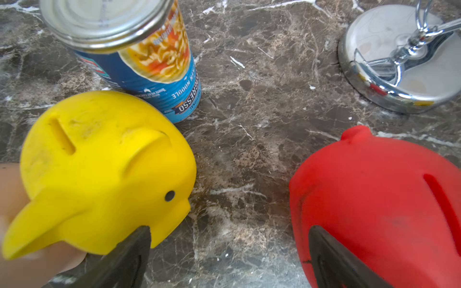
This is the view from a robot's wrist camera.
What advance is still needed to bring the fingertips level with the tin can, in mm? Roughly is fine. roughly 50 mm
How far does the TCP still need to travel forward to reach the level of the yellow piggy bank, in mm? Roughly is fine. roughly 6 mm
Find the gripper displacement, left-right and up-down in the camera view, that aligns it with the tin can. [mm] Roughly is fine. 60 mm to the left and 98 mm up
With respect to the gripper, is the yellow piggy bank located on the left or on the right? left
